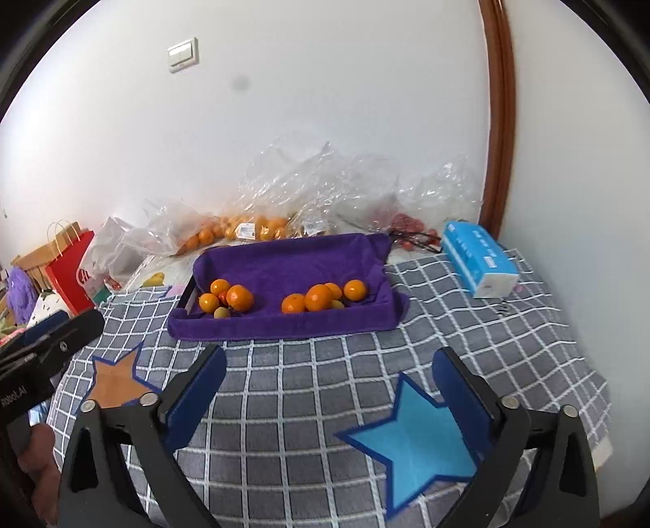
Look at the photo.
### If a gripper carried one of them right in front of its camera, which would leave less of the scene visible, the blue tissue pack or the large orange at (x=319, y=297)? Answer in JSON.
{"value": "the blue tissue pack"}

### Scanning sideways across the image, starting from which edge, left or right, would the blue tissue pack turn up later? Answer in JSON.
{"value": "left"}

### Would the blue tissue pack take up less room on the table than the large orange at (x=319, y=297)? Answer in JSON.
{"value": "no"}

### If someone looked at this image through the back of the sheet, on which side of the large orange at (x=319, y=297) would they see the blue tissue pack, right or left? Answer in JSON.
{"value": "left"}

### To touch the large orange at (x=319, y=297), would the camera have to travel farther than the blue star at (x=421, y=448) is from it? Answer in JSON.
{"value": "yes"}

